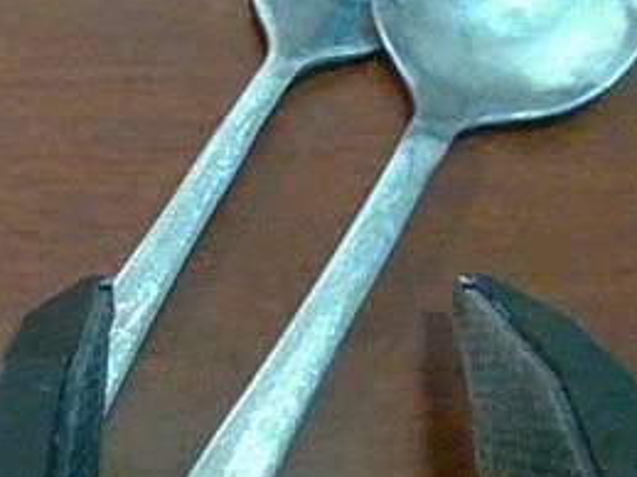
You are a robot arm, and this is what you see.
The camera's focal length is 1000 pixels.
Between the surface at (124, 25) and the surface at (434, 342), the distance is six centimetres.
The camera sees the fork near (306, 11) at a depth of fourteen centimetres.
Seen from the camera, the surface at (500, 55) lies at a depth of thirteen centimetres.
